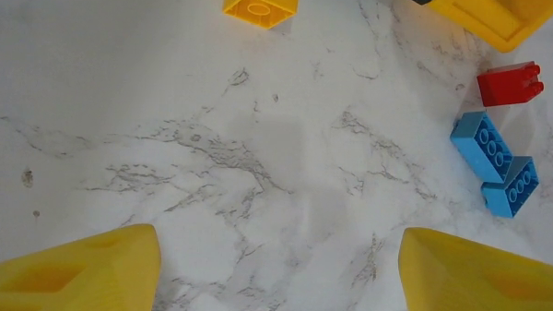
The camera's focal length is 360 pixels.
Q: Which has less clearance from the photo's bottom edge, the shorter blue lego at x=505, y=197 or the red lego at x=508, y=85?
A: the shorter blue lego
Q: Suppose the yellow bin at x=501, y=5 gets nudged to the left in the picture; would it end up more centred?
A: yes
